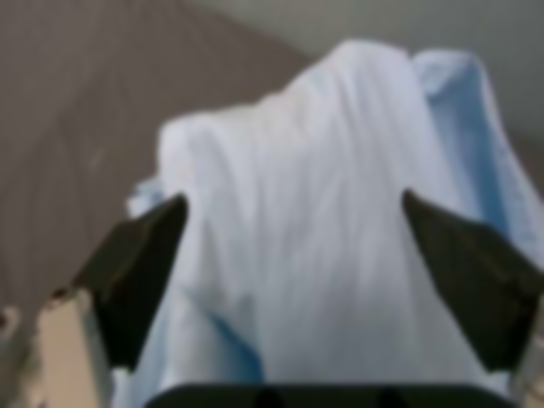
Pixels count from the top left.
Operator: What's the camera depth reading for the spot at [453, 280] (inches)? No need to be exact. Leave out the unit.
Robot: 4
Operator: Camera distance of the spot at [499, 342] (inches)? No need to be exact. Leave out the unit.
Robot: 3
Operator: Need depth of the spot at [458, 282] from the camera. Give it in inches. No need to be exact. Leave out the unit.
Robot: 4
